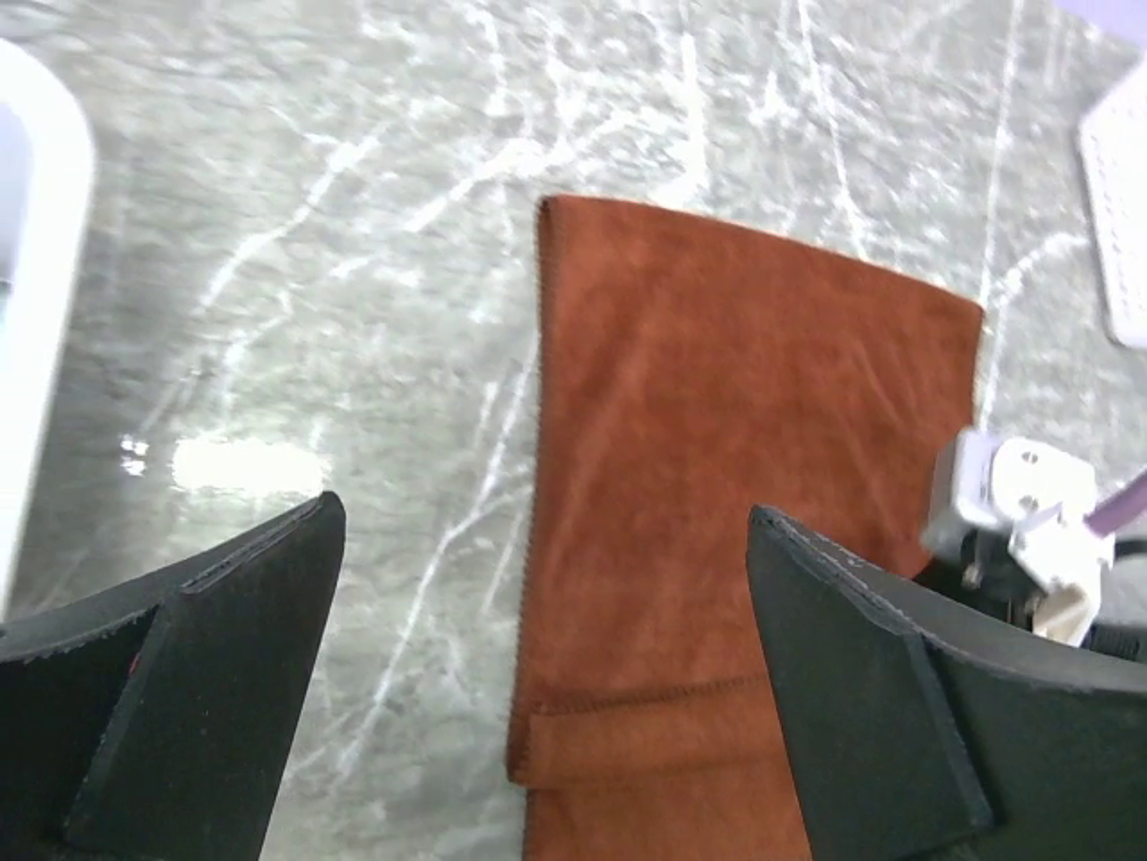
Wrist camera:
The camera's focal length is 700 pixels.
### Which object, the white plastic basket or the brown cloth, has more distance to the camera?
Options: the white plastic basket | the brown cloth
the brown cloth

